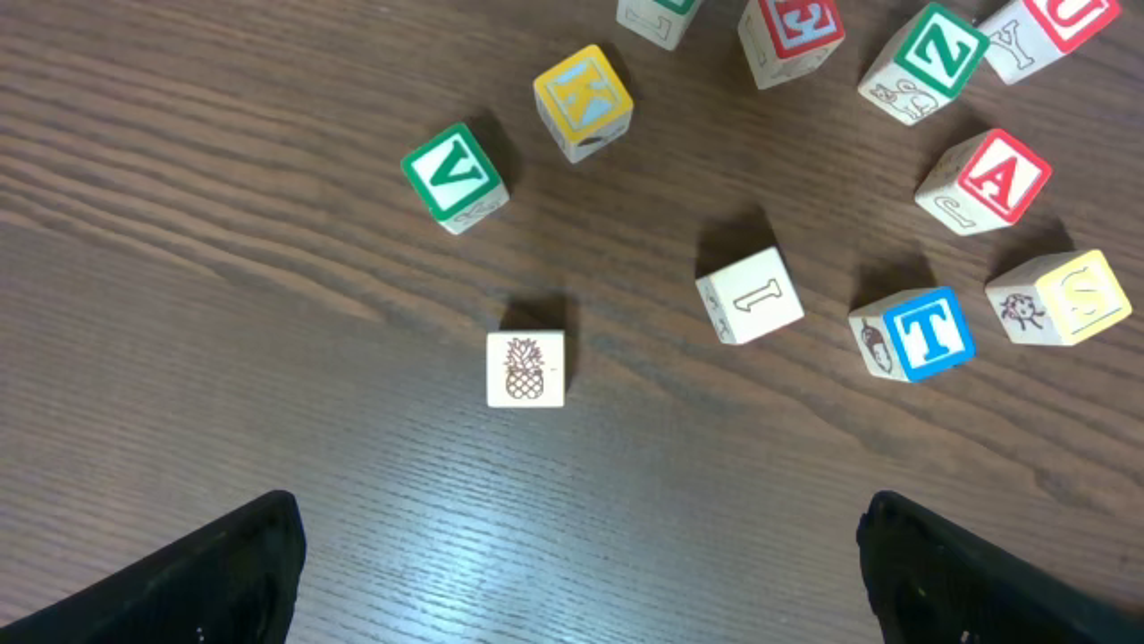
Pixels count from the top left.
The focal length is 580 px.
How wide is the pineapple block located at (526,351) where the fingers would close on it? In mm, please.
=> Around 30 mm.
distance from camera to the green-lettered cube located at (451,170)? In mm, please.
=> Around 228 mm.
